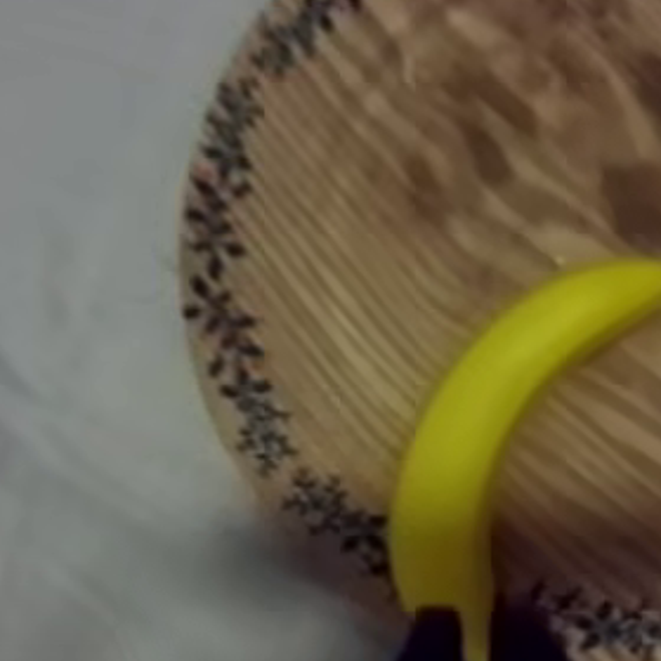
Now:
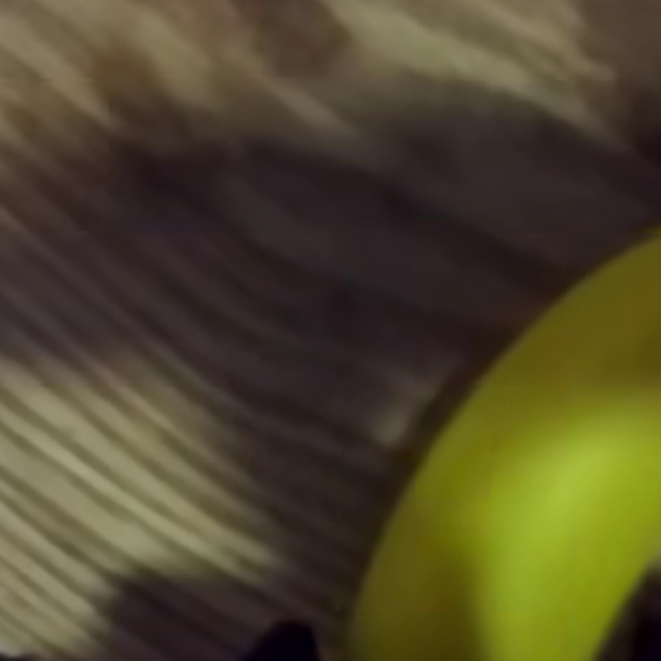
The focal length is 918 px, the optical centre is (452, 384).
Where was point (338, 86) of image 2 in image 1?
[505, 189]
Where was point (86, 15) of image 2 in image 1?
[413, 139]
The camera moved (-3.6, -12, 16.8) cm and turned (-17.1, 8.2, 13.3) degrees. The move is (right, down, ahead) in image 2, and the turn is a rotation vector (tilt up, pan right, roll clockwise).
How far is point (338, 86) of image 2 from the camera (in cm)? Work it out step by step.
Match in image 1: (505, 189)
Lens distortion: too large to triangulate
Depth by eye ≈ 12.4 cm
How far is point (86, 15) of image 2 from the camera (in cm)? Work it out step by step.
Match in image 1: (413, 139)
Lens distortion: too large to triangulate
Depth by eye ≈ 12.2 cm
